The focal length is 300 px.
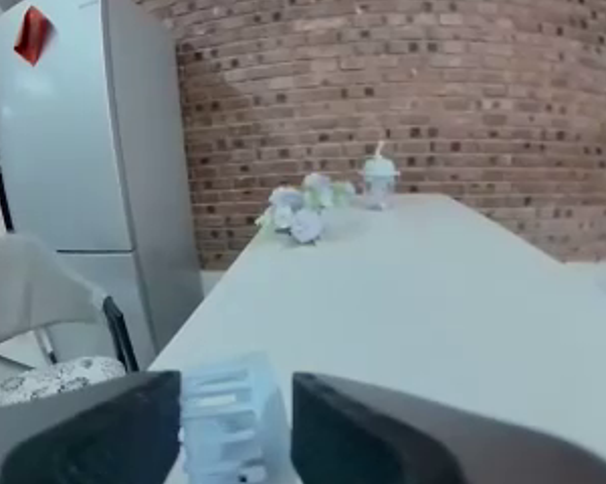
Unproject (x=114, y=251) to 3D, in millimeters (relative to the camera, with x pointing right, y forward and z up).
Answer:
(-562, 802, -34)

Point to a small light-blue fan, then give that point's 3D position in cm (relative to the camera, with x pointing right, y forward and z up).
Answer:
(231, 440), at (-2.1, 9.0, -6.6)

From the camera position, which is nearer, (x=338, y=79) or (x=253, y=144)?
(x=338, y=79)

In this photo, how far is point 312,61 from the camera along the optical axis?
1.156 meters

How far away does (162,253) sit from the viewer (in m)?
1.015

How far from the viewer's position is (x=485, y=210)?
1.324m

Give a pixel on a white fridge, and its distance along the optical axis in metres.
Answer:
(85,132), 0.682 metres

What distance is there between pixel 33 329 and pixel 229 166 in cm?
100.2

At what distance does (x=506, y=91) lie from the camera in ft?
3.781

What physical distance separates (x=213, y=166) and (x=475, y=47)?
126.4 centimetres

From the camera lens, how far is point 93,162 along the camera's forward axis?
2.334 ft

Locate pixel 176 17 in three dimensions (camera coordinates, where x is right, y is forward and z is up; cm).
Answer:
(-53.2, 108.9, 102.5)

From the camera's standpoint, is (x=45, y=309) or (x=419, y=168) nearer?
(x=45, y=309)

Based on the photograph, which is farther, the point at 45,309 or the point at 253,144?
the point at 253,144

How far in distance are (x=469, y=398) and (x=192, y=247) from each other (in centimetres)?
126.1

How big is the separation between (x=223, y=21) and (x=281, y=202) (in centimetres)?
103.2

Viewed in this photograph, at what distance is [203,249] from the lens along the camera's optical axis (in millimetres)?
1462

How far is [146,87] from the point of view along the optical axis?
86.9 cm

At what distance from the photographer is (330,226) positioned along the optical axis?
783 millimetres
